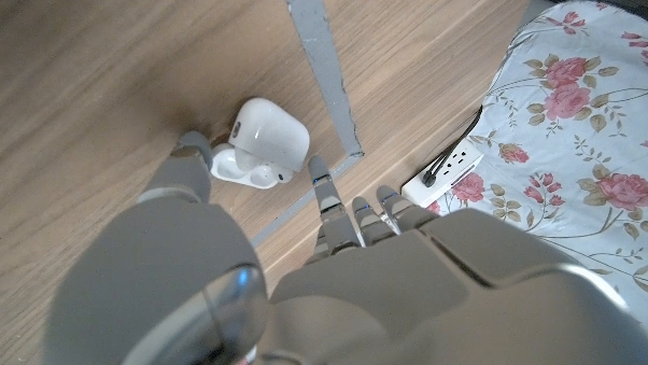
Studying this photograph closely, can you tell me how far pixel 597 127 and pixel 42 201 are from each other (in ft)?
2.169

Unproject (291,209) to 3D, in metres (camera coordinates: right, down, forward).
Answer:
(-0.037, 0.028, 0.264)

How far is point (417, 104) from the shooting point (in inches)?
10.34

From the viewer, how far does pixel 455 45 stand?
226 millimetres

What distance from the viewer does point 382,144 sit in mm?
283

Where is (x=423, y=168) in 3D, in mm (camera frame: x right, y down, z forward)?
(181, -23, 448)

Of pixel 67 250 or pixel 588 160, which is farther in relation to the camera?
pixel 588 160

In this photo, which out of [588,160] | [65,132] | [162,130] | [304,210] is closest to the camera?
[65,132]

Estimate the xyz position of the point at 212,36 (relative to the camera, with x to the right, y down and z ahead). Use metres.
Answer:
(-0.050, -0.060, 0.107)

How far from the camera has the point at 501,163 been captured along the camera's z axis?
0.469 m

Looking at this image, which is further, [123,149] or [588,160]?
[588,160]

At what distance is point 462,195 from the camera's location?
1.553 feet

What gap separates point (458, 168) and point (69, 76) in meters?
0.469

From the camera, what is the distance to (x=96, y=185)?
0.121 m

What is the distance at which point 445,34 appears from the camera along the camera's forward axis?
0.205m

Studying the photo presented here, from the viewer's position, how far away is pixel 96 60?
8.9 centimetres

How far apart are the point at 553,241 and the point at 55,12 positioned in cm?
58.1

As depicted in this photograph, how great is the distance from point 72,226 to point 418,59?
0.863 feet

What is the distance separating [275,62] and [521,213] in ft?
1.598

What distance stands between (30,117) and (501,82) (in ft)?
2.027

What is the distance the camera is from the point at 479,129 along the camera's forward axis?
0.495m

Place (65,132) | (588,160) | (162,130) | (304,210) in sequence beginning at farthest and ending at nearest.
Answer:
(588,160) > (304,210) > (162,130) > (65,132)

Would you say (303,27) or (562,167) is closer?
(303,27)
